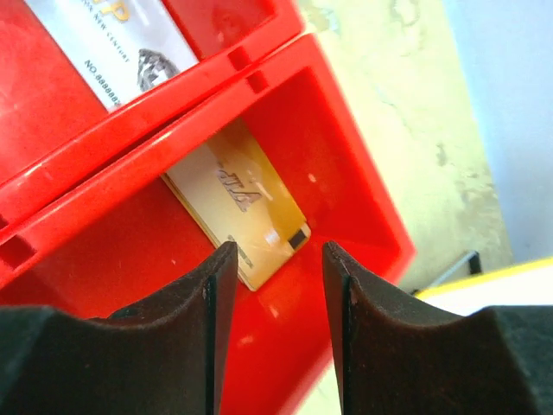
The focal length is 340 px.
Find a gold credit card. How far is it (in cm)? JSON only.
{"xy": [227, 183], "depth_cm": 19.4}
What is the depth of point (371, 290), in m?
0.09
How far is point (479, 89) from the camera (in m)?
0.33
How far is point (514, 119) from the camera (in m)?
0.33
